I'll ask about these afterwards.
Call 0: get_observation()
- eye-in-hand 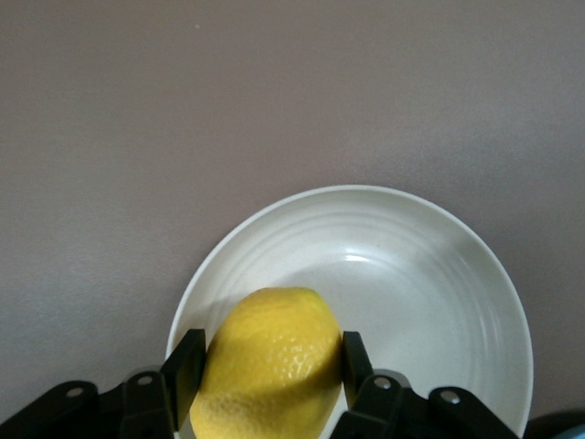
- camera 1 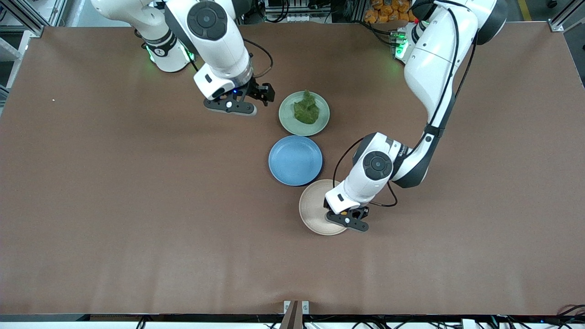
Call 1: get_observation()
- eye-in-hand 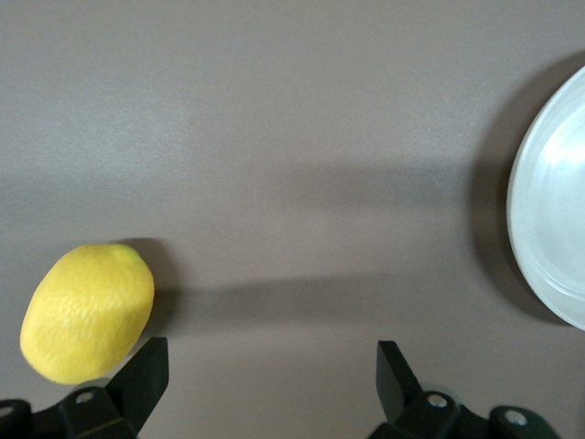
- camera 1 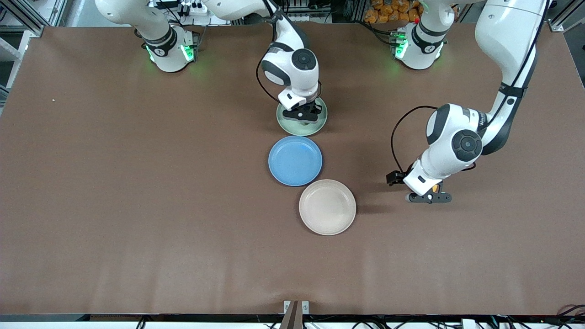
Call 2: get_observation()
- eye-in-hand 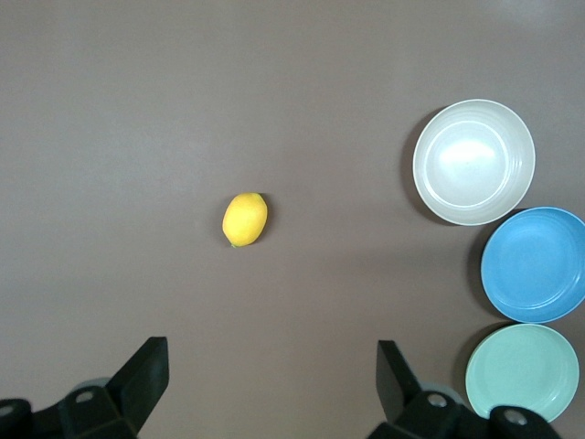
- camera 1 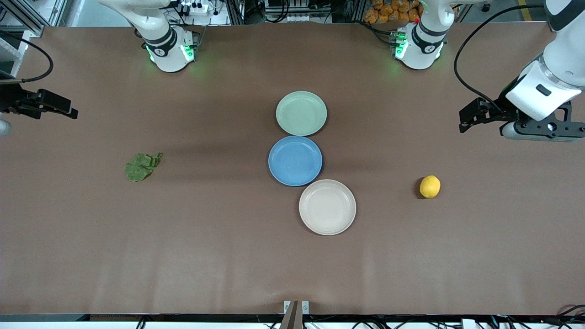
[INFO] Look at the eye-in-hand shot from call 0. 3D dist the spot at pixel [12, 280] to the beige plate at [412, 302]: 231 mm
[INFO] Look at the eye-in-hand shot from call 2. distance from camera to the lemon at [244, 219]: 528 mm
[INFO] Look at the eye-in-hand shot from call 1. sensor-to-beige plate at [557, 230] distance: 243 mm
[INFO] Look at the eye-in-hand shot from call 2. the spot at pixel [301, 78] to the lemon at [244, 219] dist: 239 mm
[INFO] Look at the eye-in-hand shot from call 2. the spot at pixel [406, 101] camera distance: 568 mm
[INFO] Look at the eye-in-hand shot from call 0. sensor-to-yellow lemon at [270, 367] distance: 140 mm
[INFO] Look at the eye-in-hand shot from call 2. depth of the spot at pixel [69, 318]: 595 mm
